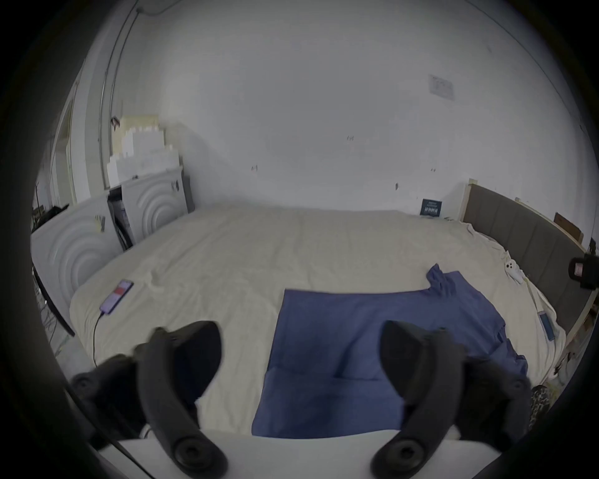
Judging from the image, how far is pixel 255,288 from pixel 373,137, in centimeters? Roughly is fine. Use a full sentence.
Pixel 255,288 and pixel 373,137 sit about 109 cm from each other.
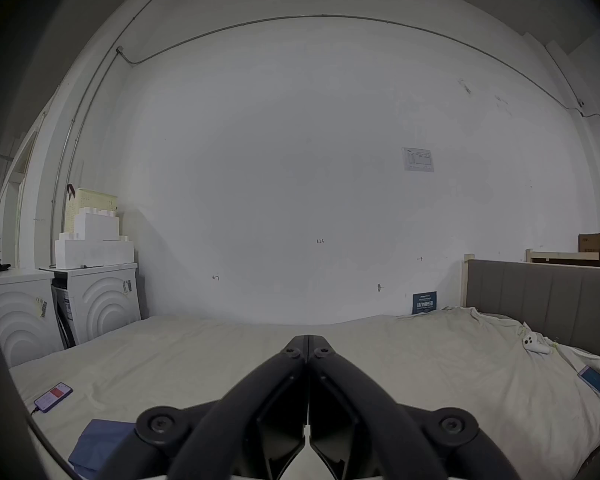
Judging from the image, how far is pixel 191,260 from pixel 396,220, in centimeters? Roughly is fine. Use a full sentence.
Pixel 191,260 and pixel 396,220 sit about 130 cm from each other.
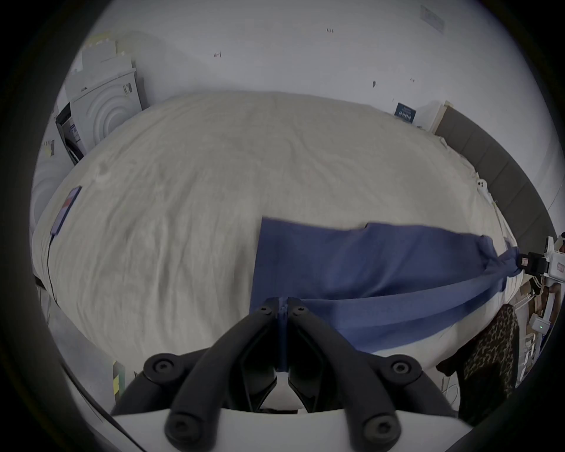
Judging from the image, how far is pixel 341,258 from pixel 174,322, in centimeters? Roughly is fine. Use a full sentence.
Pixel 341,258 and pixel 174,322 sit about 20 cm from each other.
